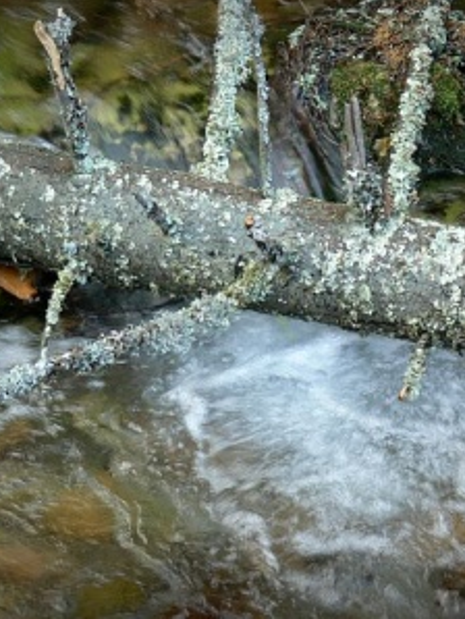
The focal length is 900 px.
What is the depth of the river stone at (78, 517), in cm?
306.6
